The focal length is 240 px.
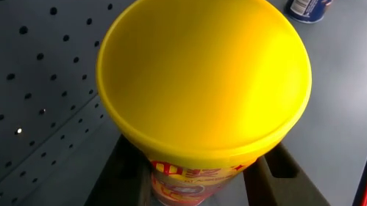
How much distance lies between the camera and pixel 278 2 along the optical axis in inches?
17.78

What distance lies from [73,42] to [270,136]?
19.7cm

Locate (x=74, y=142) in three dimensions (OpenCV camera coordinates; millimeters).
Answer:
(-126, 46, 271)

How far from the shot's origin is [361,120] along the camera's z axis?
0.31 m

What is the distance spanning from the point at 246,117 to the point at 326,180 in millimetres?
256

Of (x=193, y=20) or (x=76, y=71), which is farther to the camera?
(x=76, y=71)

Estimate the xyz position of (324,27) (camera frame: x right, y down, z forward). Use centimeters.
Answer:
(23.8, -12.6, 41.7)

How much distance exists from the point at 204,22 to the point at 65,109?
0.21 m

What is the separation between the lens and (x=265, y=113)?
6.4cm

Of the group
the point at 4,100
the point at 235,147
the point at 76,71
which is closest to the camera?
the point at 235,147

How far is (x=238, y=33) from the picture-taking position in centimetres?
7.2

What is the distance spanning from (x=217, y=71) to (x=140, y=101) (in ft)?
0.07

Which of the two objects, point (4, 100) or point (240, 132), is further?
point (4, 100)

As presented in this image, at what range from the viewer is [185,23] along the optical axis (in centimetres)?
7.4

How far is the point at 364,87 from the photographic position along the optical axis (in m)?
0.34

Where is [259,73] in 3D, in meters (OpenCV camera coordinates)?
(0.021, -0.008, 0.068)

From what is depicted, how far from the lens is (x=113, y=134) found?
29.1 centimetres

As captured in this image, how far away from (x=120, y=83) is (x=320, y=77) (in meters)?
0.36

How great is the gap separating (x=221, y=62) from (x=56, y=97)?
0.20m

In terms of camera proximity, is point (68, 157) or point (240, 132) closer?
point (240, 132)

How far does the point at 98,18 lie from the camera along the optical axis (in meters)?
0.22

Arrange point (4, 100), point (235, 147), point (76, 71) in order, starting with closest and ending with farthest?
point (235, 147)
point (4, 100)
point (76, 71)

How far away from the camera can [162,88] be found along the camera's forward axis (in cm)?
6.5
